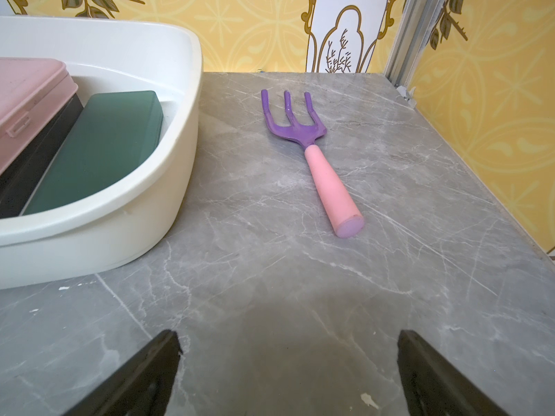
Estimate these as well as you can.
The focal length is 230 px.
pointing at the green case near x=111, y=140: required horizontal and vertical move
No need to be exact. Write numbers in words.
Six inches to the left, then two inches up.
I need the approach-axis distance from the fingertips to the green case near x=111, y=140. No need to be exact. Write numbers in words.
Six inches.
Before grasping the pink case near x=5, y=96, what lateral and vertical alignment move is needed? No need to be exact. Write numbers in words.
Nine inches to the left, then three inches up.
Compared with the jaws, is the pink handle near x=345, y=217 on the left or the right?
Right.
how far forward along the gripper's axis is the pink case near x=5, y=96 relative to the finger tips
No need to be exact. Write numbers in words.
Six inches.
